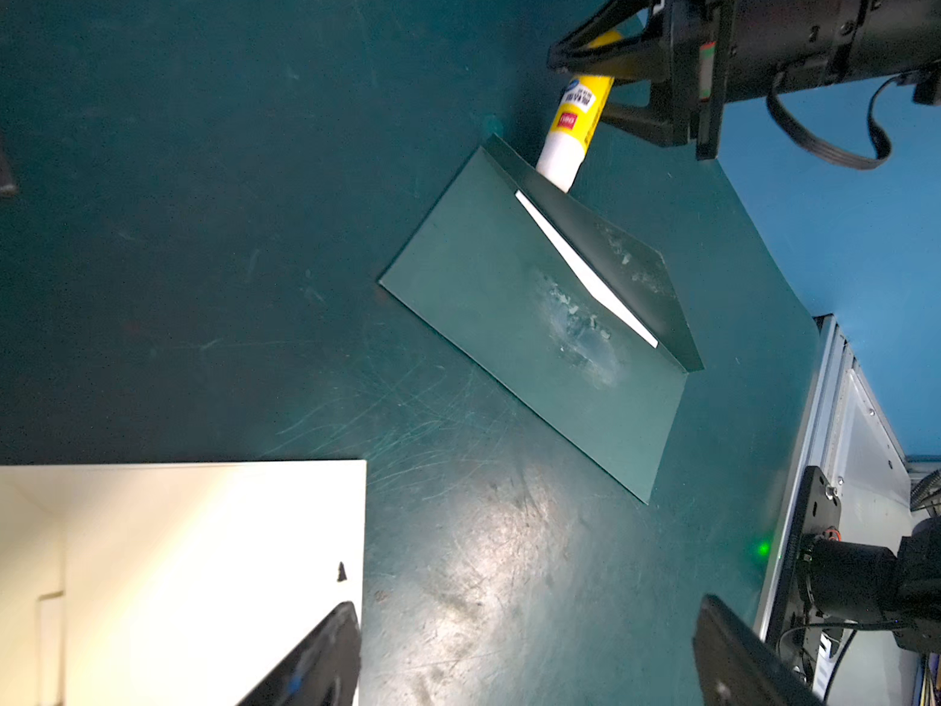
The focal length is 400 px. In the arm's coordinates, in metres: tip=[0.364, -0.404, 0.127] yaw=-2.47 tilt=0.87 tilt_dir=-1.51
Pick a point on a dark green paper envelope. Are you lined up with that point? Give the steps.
Dark green paper envelope: at (481, 275)
Where the gripper would land, going straight down: (393, 535)
Error right in the picture ≈ 0.041 m
Error up in the picture ≈ 0.129 m
Picture right, in the arm's axes = (cos(yaw), sin(yaw)) = (cos(-2.47), sin(-2.47)) = (-0.783, -0.622)
Picture up, in the arm's axes = (-sin(yaw), cos(yaw)) = (0.622, -0.783)
Move = error right × picture right + error up × picture up = 0.041 × (-0.783, -0.622) + 0.129 × (0.622, -0.783) = (0.048, -0.127) m
Target = tip + move = (0.364, -0.404) + (0.048, -0.127) = (0.412, -0.531) m
Length of the move = √(0.048² + (-0.127)²) = 0.136 m
Lined up (within 0.02 m)? 0.136 ≥ 0.02, so no
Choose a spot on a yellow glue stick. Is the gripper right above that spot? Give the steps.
Yellow glue stick: at (585, 96)
Where the gripper would land, going straight down: (393, 535)
Error right in the picture ≈ 0.083 m
Error up in the picture ≈ 0.227 m
Picture right, in the arm's axes = (cos(yaw), sin(yaw)) = (cos(-2.47), sin(-2.47)) = (-0.783, -0.622)
Picture up, in the arm's axes = (-sin(yaw), cos(yaw)) = (0.622, -0.783)
Move = error right × picture right + error up × picture up = 0.083 × (-0.783, -0.622) + 0.227 × (0.622, -0.783) = (0.076, -0.229) m
Target = tip + move = (0.364, -0.404) + (0.076, -0.229) = (0.440, -0.633) m
Length of the move = √(0.076² + (-0.229)²) = 0.241 m
Lined up (within 0.02 m)? 0.241 ≥ 0.02, so no
